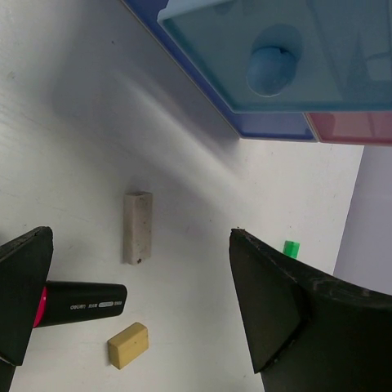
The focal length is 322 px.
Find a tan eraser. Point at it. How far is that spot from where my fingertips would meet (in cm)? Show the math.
Where the fingertips would meet: at (139, 235), depth ≈ 14.9 cm
Tan eraser: at (127, 345), depth ≈ 25.2 cm
Ahead = object depth - fingertip depth = 25.2 - 14.9 = 10.3 cm
Right of the fingertips ≈ -1.3 cm
Down from the fingertips ≈ 9.8 cm
Distance = √(ahead² + right² + down²) = √(10.3² + (-1.3)² + 9.8²) = 14.3 cm
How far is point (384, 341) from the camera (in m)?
0.05
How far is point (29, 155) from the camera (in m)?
0.18
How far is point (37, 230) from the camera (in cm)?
13.9
